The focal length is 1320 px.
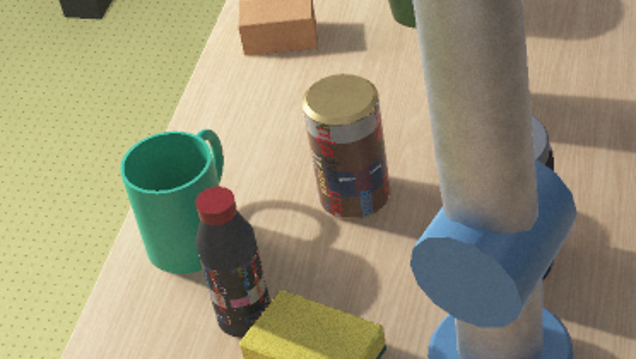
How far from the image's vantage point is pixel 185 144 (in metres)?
1.167

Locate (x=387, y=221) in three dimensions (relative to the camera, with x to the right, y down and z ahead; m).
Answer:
(0.062, 0.038, 1.190)

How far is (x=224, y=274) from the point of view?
1.060 metres

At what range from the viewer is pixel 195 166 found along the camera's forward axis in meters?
1.183

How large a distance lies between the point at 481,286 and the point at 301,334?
0.703ft

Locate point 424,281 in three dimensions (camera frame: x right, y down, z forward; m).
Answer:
(0.076, 0.072, 0.936)

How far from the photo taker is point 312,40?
4.516 feet

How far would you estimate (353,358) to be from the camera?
1.045m

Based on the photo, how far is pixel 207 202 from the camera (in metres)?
1.035

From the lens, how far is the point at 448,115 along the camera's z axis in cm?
82.9

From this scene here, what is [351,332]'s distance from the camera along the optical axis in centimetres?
106.4

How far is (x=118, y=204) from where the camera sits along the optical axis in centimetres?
253.7

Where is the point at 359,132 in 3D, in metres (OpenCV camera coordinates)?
(0.036, -0.040, 1.125)

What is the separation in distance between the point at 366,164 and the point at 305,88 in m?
0.212
